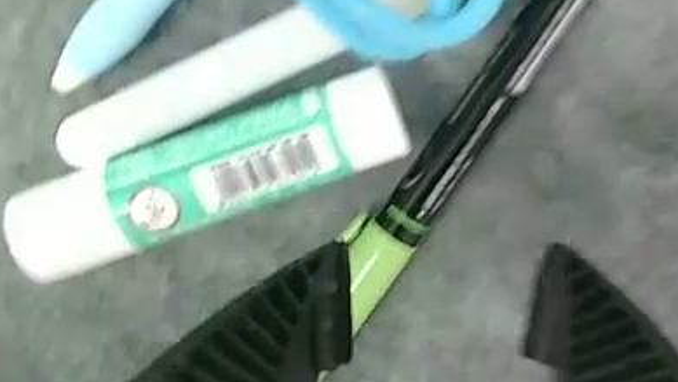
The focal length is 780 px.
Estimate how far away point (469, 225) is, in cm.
17.9
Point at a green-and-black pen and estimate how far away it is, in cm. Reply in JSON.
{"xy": [386, 241], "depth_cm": 17.0}
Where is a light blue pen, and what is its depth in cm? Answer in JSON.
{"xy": [126, 11], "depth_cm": 15.9}
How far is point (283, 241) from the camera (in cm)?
17.9
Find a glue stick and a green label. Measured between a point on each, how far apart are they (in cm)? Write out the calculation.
Glue stick: at (82, 220), depth ≈ 15.9 cm
Green label: at (253, 159), depth ≈ 15.6 cm
Offset in the image plane ≈ 3.7 cm
Depth offset = 15.9 - 15.6 = 0.3 cm
Straight-line distance = sqrt(offset in the image plane^2 + depth offset^2) = sqrt(3.7^2 + 0.3^2) = 3.7 cm
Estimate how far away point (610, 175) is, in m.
0.178
